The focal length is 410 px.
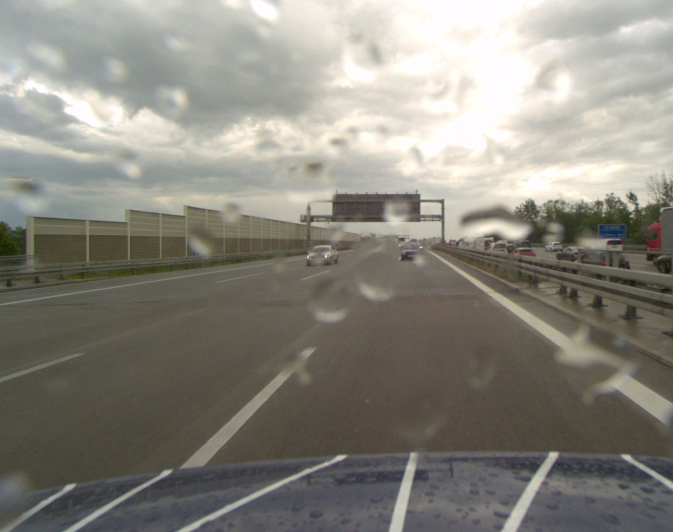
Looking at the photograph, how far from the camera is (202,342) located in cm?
788

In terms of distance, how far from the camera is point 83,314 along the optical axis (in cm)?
1250

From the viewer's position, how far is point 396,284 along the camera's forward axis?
15.7m

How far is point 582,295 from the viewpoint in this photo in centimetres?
761

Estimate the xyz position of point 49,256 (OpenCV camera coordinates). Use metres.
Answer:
(-16.58, -0.65, 28.54)

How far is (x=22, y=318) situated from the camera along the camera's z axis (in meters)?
12.4

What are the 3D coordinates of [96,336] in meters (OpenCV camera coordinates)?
(-4.50, 1.34, 9.19)

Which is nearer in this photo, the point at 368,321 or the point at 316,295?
the point at 368,321

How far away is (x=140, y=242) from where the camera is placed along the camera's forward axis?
3646cm

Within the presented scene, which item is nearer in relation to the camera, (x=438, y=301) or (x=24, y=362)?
(x=24, y=362)

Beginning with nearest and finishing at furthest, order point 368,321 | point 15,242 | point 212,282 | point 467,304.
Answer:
1. point 368,321
2. point 467,304
3. point 212,282
4. point 15,242

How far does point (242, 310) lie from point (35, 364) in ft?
15.2

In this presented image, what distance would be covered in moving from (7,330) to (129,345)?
416cm

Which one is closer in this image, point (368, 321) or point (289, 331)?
point (289, 331)

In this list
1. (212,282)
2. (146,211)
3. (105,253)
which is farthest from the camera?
(146,211)

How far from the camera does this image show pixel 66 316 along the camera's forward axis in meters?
12.4

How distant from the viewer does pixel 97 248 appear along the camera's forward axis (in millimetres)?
32160

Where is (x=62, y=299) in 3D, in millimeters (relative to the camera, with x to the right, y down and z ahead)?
(-9155, 1109, 16493)

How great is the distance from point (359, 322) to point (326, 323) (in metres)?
0.69

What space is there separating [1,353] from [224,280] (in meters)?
13.6

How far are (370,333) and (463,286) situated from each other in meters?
7.06

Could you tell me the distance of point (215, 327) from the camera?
9376 mm

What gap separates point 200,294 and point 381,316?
8.78 m
